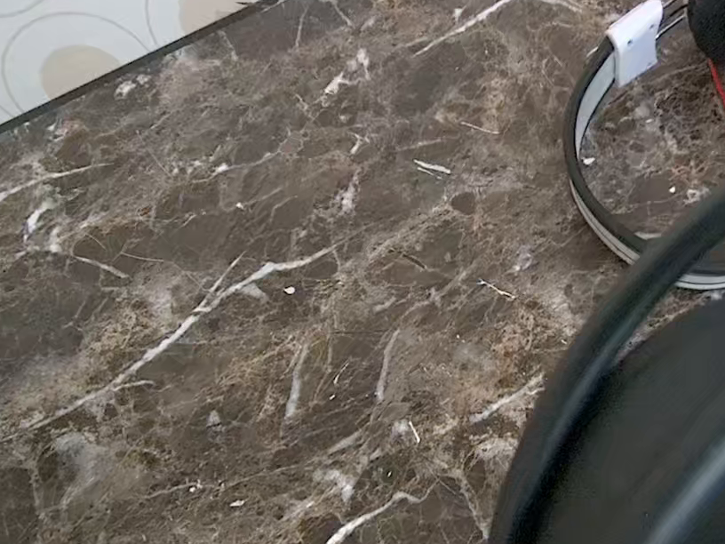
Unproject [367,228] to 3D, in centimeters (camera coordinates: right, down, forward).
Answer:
(0.7, -2.5, 39.8)

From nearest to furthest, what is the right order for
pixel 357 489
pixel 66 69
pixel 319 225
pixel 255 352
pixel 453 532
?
pixel 453 532
pixel 357 489
pixel 255 352
pixel 319 225
pixel 66 69

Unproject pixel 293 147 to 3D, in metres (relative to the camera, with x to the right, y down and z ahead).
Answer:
(-0.042, -0.079, 0.442)

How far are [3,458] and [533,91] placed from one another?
390 millimetres

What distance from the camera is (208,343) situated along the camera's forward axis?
1.300ft

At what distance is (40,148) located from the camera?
0.498 m

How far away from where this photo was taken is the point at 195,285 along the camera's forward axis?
0.416m

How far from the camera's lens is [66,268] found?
0.449 m

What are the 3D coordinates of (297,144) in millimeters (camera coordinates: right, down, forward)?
(-39, -81, 442)

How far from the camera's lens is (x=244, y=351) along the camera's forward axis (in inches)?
15.23

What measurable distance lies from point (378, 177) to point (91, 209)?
19.7 cm

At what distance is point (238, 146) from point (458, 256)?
0.581 feet

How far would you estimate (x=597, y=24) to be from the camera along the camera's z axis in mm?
417

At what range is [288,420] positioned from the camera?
36.0 centimetres

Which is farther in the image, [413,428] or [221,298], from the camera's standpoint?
[221,298]

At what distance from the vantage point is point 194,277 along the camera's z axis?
0.419m

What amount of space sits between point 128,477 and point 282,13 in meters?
0.325

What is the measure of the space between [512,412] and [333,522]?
0.112m

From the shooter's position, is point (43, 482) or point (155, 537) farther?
point (43, 482)

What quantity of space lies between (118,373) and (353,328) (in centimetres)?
14.5

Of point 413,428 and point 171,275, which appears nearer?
point 413,428

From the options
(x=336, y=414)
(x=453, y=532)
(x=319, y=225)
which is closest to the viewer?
(x=453, y=532)

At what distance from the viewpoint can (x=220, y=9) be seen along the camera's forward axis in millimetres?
536
